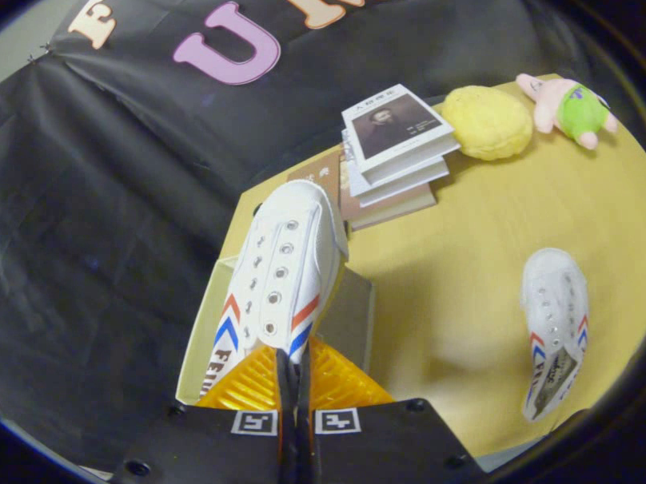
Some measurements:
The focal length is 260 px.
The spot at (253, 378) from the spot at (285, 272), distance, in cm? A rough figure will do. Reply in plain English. I get 7 centimetres.
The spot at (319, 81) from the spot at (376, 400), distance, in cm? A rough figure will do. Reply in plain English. I get 85 centimetres.
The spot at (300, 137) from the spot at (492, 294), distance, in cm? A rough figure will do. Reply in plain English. I get 83 centimetres.
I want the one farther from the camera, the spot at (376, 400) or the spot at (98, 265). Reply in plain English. The more distant is the spot at (98, 265).
